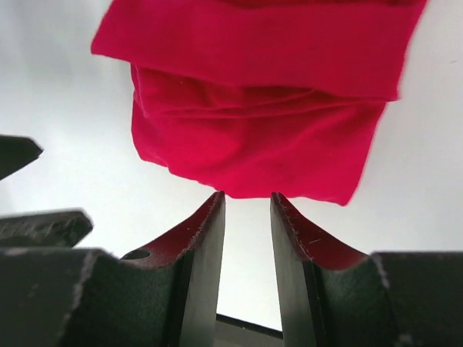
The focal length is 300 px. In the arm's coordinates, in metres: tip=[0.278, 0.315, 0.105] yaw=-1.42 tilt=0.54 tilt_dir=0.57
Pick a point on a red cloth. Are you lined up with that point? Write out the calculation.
Red cloth: pixel (265, 78)
Going straight down, the gripper lands at: (266, 154)
Gap right in the picture ≈ 0.001 m
Gap up in the picture ≈ 0.051 m
Picture right, in the arm's axes = (cos(yaw), sin(yaw)) = (cos(-1.42), sin(-1.42)) = (0.150, -0.989)
Picture up, in the arm's axes = (-sin(yaw), cos(yaw)) = (0.989, 0.150)
Move = gap right × picture right + gap up × picture up = 0.001 × (0.150, -0.989) + 0.051 × (0.989, 0.150) = (0.051, 0.007) m
New position = tip + move = (0.278, 0.315) + (0.051, 0.007) = (0.329, 0.322) m
Length of the move = √(0.051² + 0.007²) = 0.051 m
Lined up (within 0.02 m)? 0.051 ≥ 0.02, so no
